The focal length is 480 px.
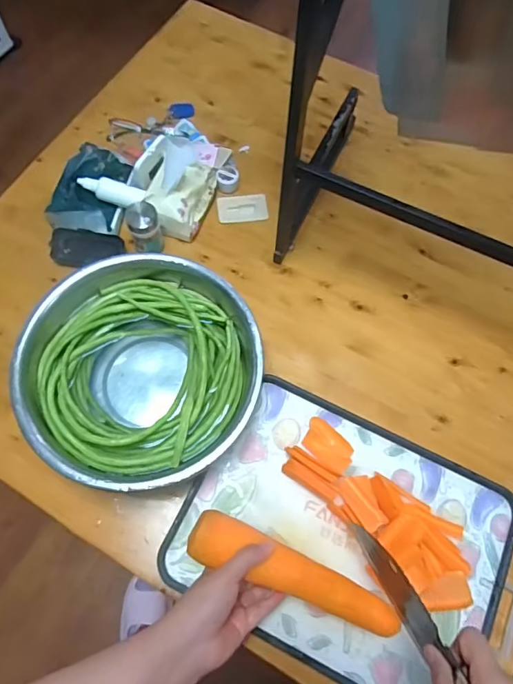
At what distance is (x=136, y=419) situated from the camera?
0.634 m

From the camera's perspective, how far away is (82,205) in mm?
708

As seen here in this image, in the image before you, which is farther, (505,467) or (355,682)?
(505,467)

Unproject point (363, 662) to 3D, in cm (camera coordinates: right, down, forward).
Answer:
(12.1, 36.2, 53.9)

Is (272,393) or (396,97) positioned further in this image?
(272,393)

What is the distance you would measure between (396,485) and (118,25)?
225.6 cm

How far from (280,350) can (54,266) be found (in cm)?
37.0

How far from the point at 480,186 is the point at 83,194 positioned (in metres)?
0.655

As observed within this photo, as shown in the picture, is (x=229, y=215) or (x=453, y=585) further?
(x=229, y=215)

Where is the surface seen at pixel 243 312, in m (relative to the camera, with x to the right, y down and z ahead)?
(-0.016, -0.037, 0.592)

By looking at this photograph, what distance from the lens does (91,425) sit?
566 millimetres

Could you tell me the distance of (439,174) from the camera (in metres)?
0.816

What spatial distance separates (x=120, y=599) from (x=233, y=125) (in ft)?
3.695

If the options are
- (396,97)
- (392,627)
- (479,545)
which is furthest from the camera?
(479,545)

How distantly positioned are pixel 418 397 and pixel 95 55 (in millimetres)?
2094

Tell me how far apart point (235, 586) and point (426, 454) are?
301 millimetres

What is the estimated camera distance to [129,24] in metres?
2.062

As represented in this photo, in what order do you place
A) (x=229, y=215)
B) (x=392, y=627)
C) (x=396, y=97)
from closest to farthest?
(x=396, y=97)
(x=392, y=627)
(x=229, y=215)

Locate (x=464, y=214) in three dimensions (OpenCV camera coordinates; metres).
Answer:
(0.347, -0.214, 0.796)

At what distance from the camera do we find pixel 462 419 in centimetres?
66.1

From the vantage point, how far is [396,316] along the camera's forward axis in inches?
28.18

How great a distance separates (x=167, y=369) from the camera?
648 millimetres

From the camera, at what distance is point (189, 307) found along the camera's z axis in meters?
0.616
